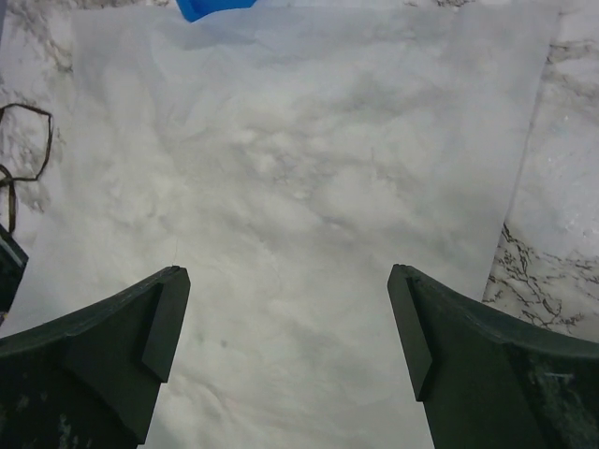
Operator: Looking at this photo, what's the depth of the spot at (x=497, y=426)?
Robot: 2.9 inches
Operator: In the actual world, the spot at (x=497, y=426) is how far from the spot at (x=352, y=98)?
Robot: 10.1 inches
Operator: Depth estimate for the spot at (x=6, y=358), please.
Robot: 2.4 inches
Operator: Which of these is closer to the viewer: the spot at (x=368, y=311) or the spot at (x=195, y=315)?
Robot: the spot at (x=368, y=311)
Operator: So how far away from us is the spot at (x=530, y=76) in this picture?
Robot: 8.9 inches
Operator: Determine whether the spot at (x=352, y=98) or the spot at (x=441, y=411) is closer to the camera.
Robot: the spot at (x=441, y=411)
